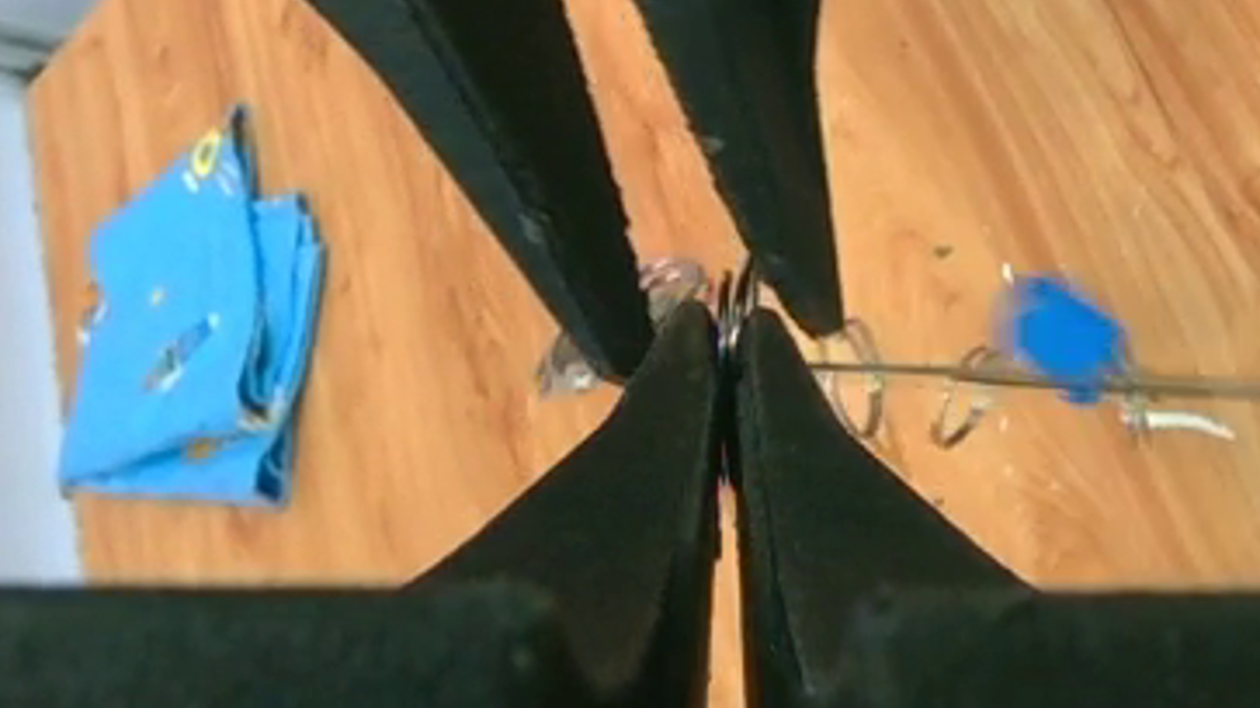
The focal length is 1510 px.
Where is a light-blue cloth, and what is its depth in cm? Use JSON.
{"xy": [192, 376], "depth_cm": 72.7}
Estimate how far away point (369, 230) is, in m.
0.694
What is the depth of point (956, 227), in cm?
48.6
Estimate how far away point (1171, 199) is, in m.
0.439
